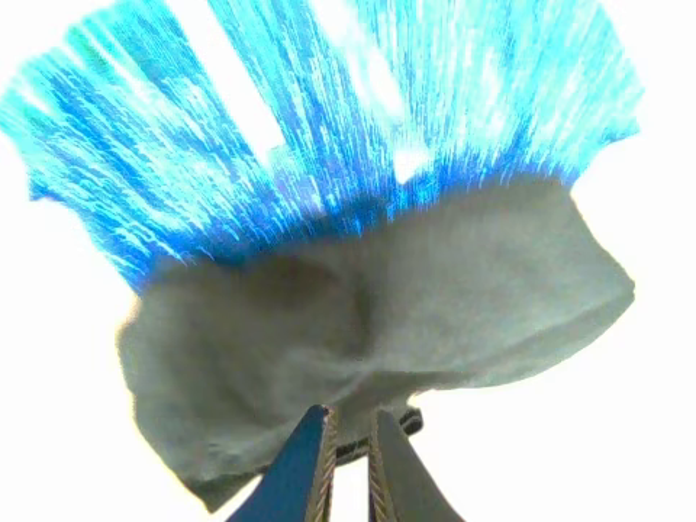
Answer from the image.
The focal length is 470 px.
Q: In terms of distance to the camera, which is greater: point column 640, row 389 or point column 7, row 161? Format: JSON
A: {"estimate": "point column 640, row 389"}
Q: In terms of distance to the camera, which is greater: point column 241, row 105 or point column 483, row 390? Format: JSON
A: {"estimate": "point column 483, row 390"}
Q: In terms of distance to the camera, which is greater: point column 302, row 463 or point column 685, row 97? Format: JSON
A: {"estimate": "point column 685, row 97"}
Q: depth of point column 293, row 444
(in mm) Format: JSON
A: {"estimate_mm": 75}
